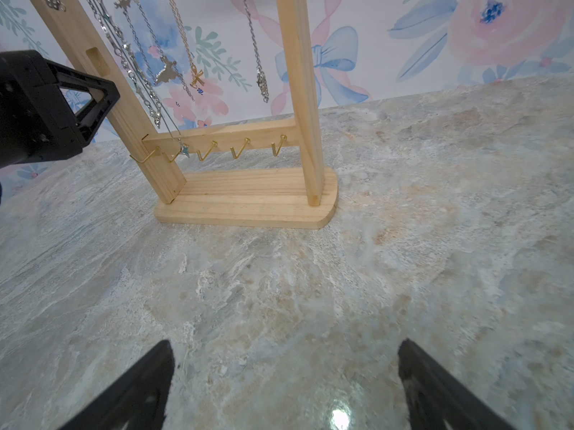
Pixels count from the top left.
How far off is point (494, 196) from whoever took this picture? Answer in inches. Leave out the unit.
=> 9.7
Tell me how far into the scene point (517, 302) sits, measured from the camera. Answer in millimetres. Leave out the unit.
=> 180
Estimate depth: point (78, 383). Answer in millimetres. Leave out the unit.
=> 216
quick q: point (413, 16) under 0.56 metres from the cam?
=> Yep.
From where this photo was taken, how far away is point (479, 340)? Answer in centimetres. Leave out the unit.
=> 17.0
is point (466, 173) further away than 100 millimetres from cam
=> Yep.
